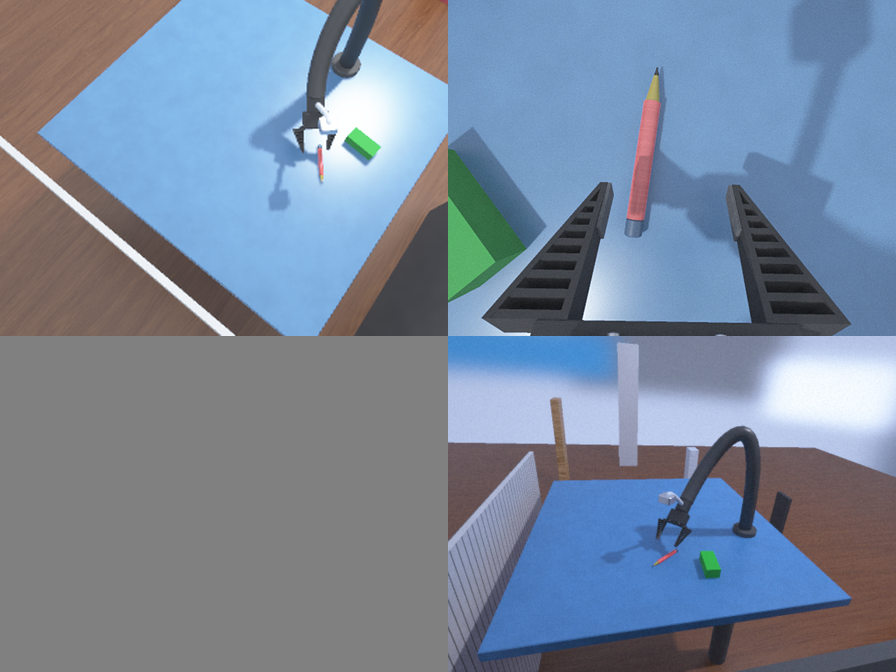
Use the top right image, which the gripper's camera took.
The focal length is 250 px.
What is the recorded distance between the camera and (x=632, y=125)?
184 millimetres

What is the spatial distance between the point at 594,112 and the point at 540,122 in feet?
0.133

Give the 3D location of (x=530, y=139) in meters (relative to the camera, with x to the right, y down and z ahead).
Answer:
(-0.104, -0.021, 0.186)

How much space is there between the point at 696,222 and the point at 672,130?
0.068 metres

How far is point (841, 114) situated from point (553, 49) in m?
0.217

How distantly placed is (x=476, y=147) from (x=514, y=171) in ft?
0.112

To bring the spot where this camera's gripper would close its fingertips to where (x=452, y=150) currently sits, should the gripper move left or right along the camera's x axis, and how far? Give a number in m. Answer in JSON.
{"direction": "left", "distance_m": 0.160}

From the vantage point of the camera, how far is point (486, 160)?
0.609 feet

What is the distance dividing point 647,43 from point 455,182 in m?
0.163

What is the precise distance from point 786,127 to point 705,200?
0.079 metres

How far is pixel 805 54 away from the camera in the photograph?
18.4cm

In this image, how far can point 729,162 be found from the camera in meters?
0.180

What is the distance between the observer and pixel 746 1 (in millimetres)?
189

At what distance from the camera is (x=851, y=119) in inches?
7.09

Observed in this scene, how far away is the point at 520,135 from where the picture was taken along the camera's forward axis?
0.186 metres

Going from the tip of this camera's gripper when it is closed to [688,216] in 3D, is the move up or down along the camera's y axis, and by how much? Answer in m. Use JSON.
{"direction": "down", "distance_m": 0.022}

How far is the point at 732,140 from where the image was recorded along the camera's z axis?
0.595 ft

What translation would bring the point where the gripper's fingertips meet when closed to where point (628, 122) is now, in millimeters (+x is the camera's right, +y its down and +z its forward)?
(-30, -45, 44)

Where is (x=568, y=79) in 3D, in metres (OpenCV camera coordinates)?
(-0.077, -0.066, 0.188)

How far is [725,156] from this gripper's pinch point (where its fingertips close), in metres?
0.060

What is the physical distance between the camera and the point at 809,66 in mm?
184

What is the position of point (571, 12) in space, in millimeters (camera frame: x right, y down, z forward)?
(-77, -119, 192)
